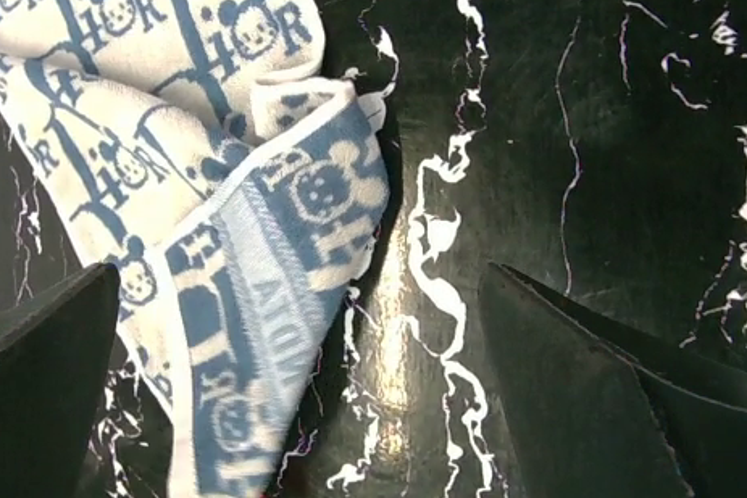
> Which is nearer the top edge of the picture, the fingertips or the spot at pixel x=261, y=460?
The fingertips are nearer the top of the picture than the spot at pixel x=261, y=460.
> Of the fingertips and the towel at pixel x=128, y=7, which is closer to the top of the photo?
The towel at pixel x=128, y=7 is closer to the top edge than the fingertips.
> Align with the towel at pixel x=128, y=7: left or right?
Confirmed: left.
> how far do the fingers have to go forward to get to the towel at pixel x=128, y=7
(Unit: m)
It's 0.220 m.
